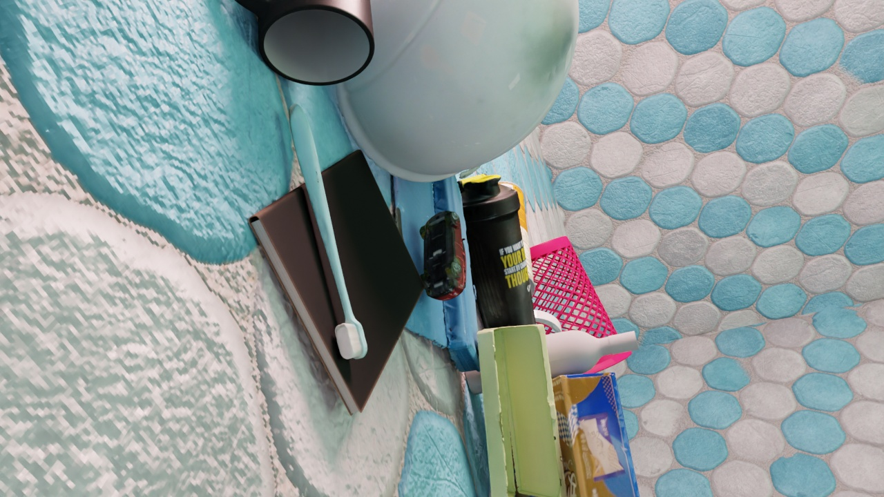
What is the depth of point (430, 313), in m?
0.66
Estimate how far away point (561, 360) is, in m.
0.71
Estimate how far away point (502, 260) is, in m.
0.81
